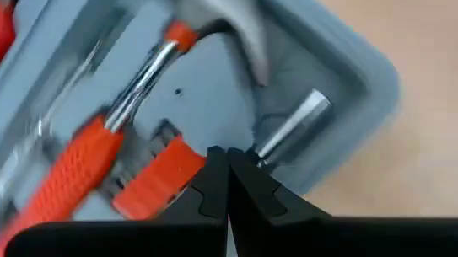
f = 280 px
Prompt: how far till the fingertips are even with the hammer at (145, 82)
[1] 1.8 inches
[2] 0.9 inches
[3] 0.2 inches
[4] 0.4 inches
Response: 2

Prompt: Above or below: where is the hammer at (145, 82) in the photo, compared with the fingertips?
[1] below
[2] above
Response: 2

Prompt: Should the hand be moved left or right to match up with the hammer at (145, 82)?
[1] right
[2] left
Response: 2

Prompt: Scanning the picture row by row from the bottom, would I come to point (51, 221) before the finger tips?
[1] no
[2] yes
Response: 2

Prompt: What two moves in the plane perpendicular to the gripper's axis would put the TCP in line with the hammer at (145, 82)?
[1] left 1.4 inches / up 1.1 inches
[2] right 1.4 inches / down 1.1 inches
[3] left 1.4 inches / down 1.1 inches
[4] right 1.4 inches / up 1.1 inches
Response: 1

